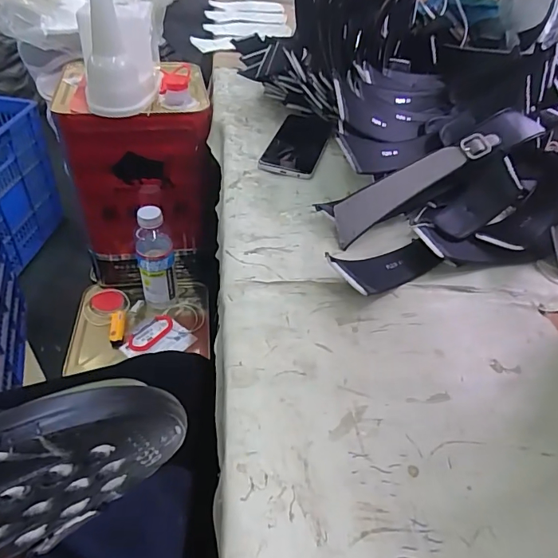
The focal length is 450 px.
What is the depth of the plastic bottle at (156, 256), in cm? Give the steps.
Edges: (144, 205), (165, 306)
Physical span ≈ 18.4 cm
Apparent span = sqrt((165 - 144)^2 + (306 - 205)^2) = 103 px
Depth = focal length * physical span / apparent span = 450 * 18.4 / 103 = 80.4 cm
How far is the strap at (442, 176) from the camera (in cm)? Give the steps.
Edges: (336, 237), (544, 132)
Physical span ≈ 26.1 cm
Apparent span = sqrt((544 - 336)^2 + (237 - 132)^2) = 233 px
Depth = focal length * physical span / apparent span = 450 * 26.1 / 233 = 50.4 cm
